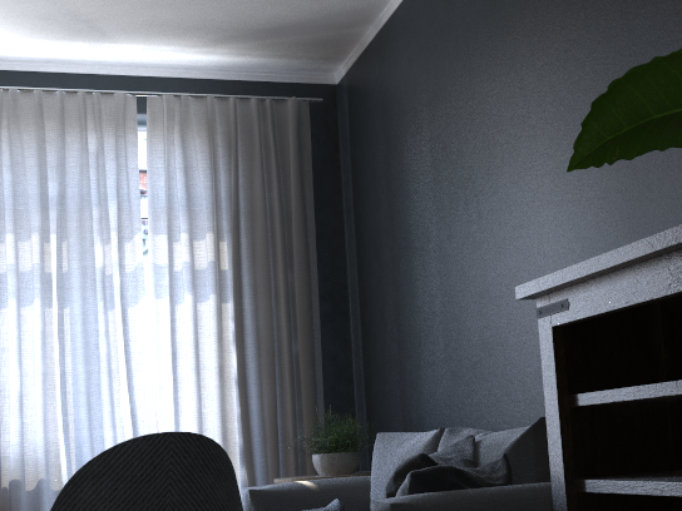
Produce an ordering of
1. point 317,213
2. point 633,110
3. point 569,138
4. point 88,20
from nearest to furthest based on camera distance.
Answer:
point 633,110 < point 569,138 < point 88,20 < point 317,213

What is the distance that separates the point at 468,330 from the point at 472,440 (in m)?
1.04

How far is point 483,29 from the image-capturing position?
4.61 meters

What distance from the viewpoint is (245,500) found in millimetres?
5022

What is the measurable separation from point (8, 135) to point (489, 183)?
2.89 metres

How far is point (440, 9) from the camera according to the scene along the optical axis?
5104mm

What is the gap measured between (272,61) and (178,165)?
843mm

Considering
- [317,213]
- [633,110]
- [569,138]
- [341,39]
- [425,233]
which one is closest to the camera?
[633,110]

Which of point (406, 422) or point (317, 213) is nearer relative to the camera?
point (406, 422)

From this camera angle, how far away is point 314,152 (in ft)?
22.2

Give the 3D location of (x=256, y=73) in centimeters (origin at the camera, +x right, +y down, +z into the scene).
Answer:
(-50, -108, 673)

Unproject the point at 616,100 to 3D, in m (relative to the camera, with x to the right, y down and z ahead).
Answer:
(0.27, -0.15, 1.09)

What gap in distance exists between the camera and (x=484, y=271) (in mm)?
4621

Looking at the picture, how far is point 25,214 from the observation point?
19.9ft

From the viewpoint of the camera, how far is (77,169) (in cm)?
621

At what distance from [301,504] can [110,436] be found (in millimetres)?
1435

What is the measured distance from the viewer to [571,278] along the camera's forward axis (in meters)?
2.83

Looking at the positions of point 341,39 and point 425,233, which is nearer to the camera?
point 425,233

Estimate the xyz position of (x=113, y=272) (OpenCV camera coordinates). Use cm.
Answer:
(-123, 9, 616)

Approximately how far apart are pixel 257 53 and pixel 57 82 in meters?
1.14

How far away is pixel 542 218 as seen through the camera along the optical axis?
4075 mm

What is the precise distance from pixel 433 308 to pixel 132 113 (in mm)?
2199
